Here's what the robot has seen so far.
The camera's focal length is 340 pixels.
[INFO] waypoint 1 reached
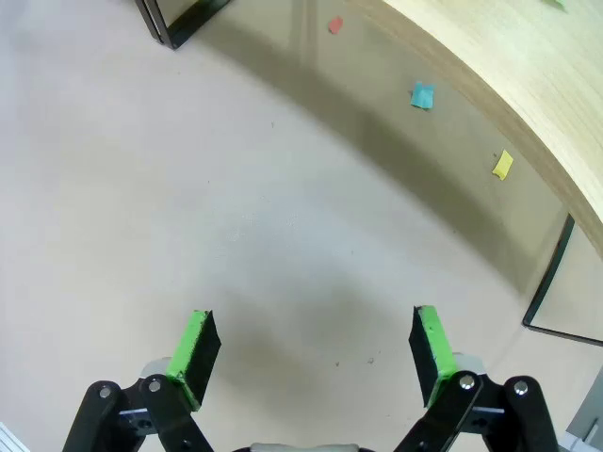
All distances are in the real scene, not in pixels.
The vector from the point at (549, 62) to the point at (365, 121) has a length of sixteen centimetres.
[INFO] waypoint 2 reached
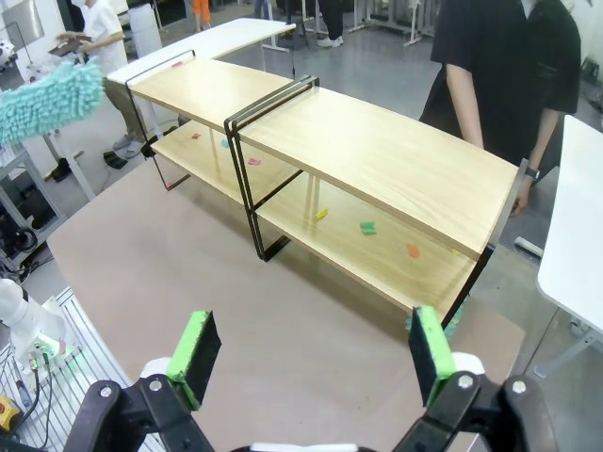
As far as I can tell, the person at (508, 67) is seventy-one centimetres from the camera.
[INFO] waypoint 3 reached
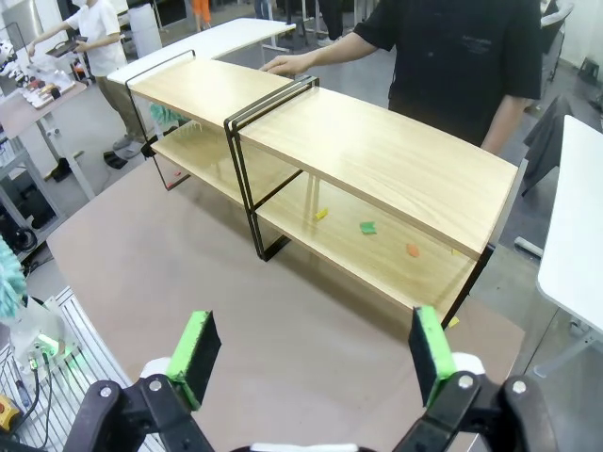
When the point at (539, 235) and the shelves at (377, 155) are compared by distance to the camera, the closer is the shelves at (377, 155).
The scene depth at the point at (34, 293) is one hundred seventy-three centimetres.
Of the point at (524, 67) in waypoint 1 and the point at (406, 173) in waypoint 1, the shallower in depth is the point at (524, 67) in waypoint 1.
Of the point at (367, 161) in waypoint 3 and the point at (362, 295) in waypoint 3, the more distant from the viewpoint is the point at (362, 295) in waypoint 3.
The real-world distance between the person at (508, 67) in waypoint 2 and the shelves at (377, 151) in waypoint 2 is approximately sixty centimetres.
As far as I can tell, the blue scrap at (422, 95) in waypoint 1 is twenty-six centimetres from the camera.
